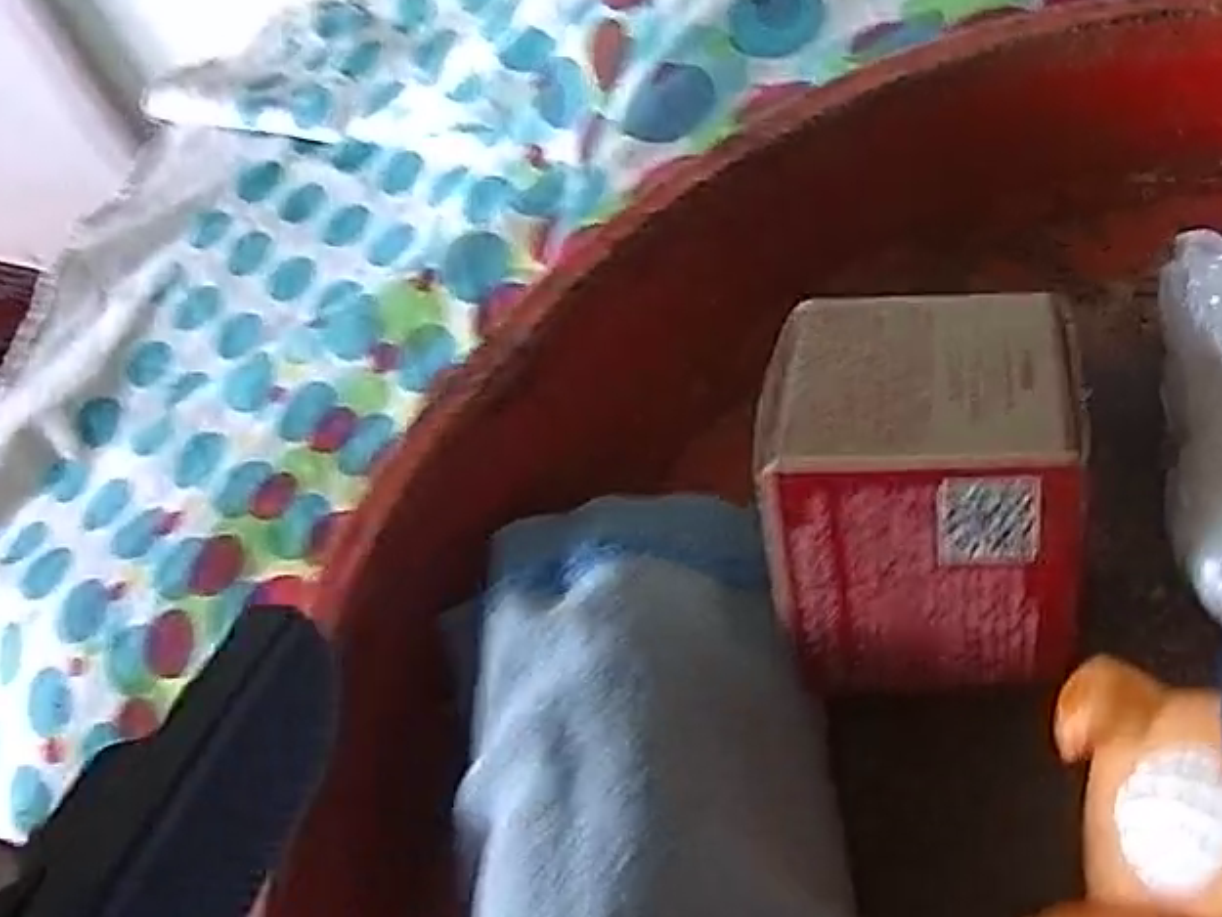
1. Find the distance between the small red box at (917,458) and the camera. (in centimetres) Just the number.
15.3
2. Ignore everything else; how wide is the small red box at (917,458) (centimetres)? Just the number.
4.3
